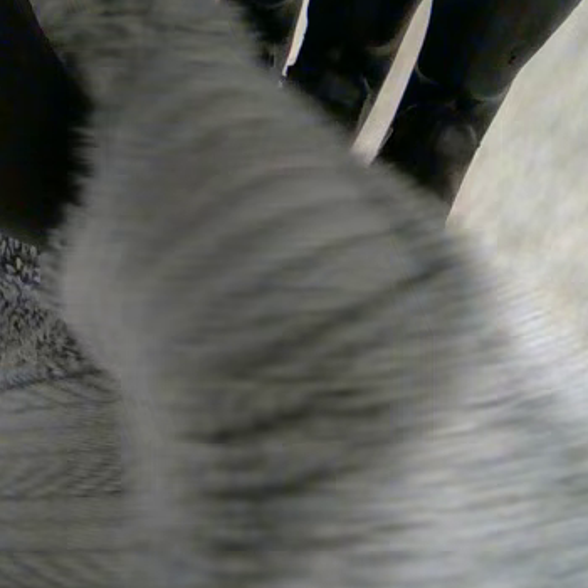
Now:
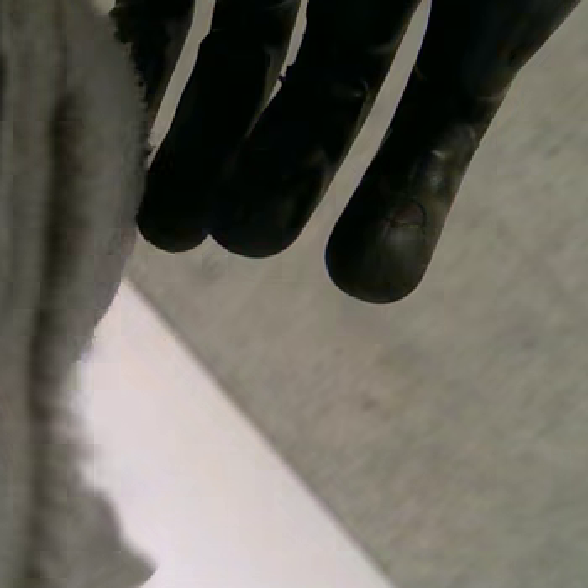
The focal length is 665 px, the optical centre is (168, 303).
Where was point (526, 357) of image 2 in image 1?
out of view
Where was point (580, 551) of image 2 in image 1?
out of view
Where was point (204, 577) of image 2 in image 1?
out of view
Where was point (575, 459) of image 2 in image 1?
out of view
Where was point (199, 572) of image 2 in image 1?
out of view
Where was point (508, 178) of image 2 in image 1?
out of view
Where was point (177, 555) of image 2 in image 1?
out of view
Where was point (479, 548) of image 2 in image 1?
out of view
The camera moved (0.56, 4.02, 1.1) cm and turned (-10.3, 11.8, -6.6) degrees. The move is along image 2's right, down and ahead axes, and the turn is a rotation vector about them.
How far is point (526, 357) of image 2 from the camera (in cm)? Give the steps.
Same point in image 1: out of view, so can't triangulate
Estimated depth ≈ 58.1 cm
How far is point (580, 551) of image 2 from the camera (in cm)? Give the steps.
Same point in image 1: out of view, so can't triangulate
Estimated depth ≈ 58.9 cm
